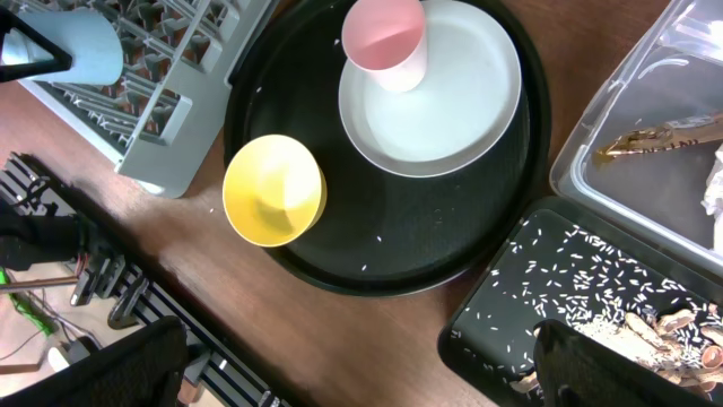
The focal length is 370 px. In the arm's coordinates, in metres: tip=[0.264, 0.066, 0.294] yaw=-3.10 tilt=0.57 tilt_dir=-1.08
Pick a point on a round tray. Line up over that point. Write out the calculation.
Round tray: pixel (404, 231)
Spot straight below the gripper: (437, 259)
Gap right in the picture: about -0.035 m
Gap up in the picture: about 0.029 m
Picture right, in the arm's axes = (cos(yaw), sin(yaw)) = (cos(-3.10), sin(-3.10)) = (-0.999, -0.042)
Picture up, in the arm's axes = (-sin(yaw), cos(yaw)) = (0.042, -0.999)
Move = gap right * picture right + gap up * picture up = -0.035 * (-0.999, -0.042) + 0.029 * (0.042, -0.999) = (0.036, -0.028) m
Target = tip + move = (0.264, 0.066) + (0.036, -0.028) = (0.300, 0.038) m
Distance to move = sqrt(0.036^2 + (-0.028)^2) = 0.046 m
Lined up before moving (within 0.02 m)? 0.046 >= 0.02, so no
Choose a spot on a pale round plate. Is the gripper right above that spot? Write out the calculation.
Pale round plate: pixel (423, 130)
Spot straight below the gripper: (437, 259)
Gap right in the picture: about -0.013 m
Gap up in the picture: about 0.138 m
Picture right, in the arm's axes = (cos(yaw), sin(yaw)) = (cos(-3.10), sin(-3.10)) = (-0.999, -0.042)
Picture up, in the arm's axes = (-sin(yaw), cos(yaw)) = (0.042, -0.999)
Move = gap right * picture right + gap up * picture up = -0.013 * (-0.999, -0.042) + 0.138 * (0.042, -0.999) = (0.019, -0.137) m
Target = tip + move = (0.264, 0.066) + (0.019, -0.137) = (0.283, -0.071) m
Distance to move = sqrt(0.019^2 + (-0.137)^2) = 0.138 m
Lined up (within 0.02 m)? 0.138 >= 0.02, so no
